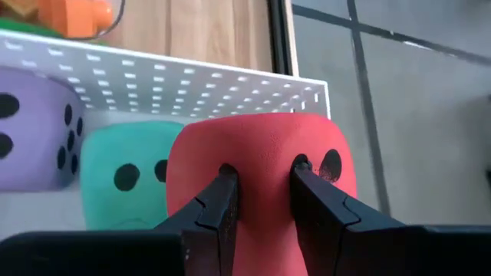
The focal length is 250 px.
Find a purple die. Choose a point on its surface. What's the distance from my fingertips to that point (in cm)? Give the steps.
Where the fingertips would meet: pixel (269, 179), depth ≈ 10.9 cm
Purple die: pixel (41, 108), depth ≈ 16.4 cm
Ahead = object depth - fingertip depth = 16.4 - 10.9 = 5.5 cm
Right of the fingertips ≈ -14.5 cm
Down from the fingertips ≈ -3.7 cm
Straight-line distance = sqrt(ahead^2 + right^2 + down^2) = sqrt(5.5^2 + (-14.5)^2 + (-3.7)^2) = 15.9 cm
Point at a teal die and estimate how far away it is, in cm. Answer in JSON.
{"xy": [126, 148], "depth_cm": 17.5}
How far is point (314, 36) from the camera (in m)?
1.590
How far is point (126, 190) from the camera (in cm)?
16.9
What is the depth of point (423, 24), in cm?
211.6
